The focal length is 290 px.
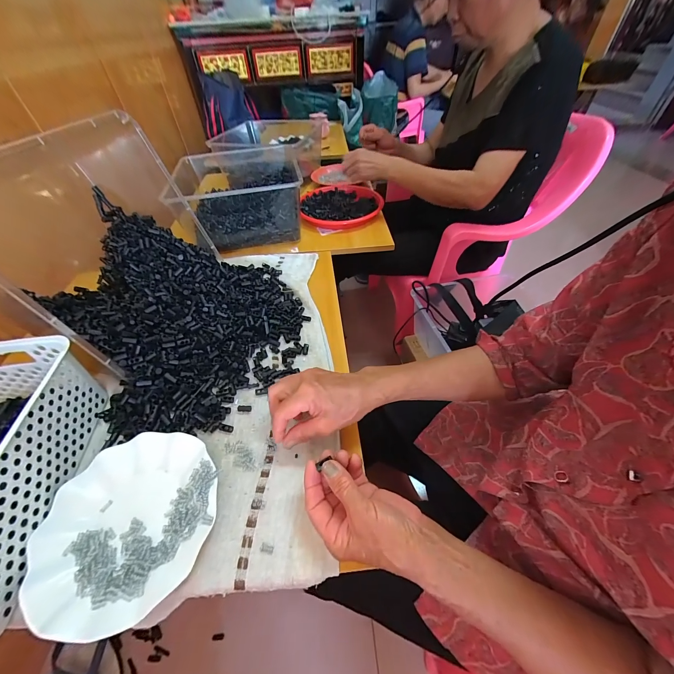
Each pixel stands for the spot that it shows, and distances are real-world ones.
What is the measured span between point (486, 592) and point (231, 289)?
52.8 centimetres

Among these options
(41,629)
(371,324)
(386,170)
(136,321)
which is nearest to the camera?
(41,629)

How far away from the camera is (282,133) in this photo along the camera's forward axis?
122.7cm

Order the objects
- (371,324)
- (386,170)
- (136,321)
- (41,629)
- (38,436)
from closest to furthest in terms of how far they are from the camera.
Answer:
(41,629), (38,436), (136,321), (386,170), (371,324)

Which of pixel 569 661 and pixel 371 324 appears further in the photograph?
pixel 371 324

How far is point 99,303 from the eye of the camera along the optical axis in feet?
1.54

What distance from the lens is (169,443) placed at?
0.37 meters

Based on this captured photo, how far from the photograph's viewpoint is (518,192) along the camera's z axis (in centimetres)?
74.8

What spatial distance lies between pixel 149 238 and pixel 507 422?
0.67 metres

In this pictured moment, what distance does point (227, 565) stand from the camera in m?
0.30

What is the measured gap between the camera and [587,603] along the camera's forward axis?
0.908ft

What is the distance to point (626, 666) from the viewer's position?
0.23 meters

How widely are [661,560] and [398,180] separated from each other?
743 millimetres

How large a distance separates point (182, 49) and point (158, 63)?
18.2cm

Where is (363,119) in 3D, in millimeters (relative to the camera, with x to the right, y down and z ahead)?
(139, -1133, 1500)

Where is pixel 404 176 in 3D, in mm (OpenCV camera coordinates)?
(160, -382, 685)

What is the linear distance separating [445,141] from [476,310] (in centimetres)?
48.2

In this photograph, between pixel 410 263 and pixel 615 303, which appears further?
pixel 410 263

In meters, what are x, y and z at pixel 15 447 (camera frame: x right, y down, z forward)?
(-0.324, 0.112, 0.290)

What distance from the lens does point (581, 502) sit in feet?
0.89

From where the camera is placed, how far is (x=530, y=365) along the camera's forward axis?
352 mm

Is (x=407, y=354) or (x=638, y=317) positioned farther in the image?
(x=407, y=354)

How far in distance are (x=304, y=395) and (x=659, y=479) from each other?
0.29 metres
